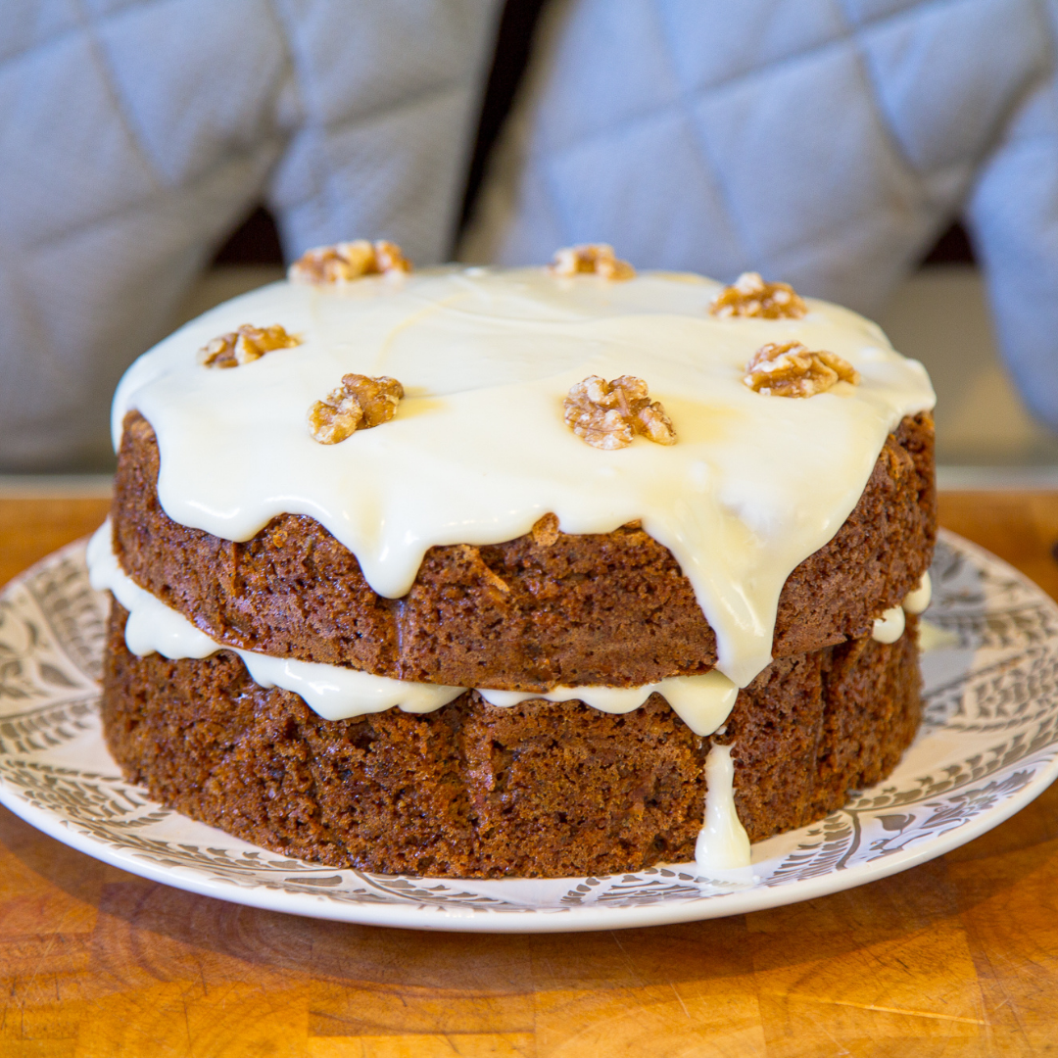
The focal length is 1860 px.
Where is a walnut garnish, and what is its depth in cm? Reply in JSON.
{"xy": [348, 262], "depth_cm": 52.1}
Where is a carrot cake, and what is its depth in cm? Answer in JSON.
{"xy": [515, 566], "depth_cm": 39.7}
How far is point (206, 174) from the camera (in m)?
0.631
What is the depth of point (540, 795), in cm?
41.7
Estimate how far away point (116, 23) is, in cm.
61.2
